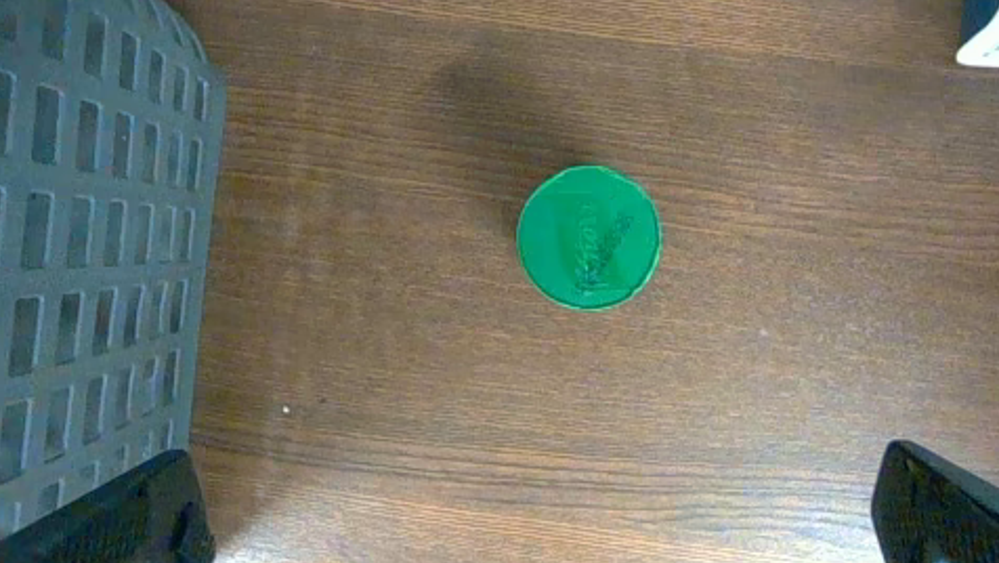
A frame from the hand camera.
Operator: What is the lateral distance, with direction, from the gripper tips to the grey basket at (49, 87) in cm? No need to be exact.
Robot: 18 cm left
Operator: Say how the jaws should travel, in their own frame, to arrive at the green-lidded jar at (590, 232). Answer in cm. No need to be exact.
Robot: 2 cm right, 6 cm down and 21 cm forward
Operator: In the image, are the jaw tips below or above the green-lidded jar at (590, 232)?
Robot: below
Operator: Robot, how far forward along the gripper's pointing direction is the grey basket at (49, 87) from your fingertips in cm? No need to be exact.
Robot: 17 cm
